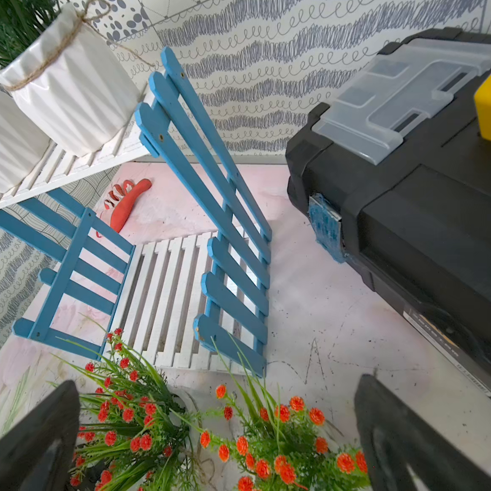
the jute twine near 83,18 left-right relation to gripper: left
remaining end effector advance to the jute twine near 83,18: 8in
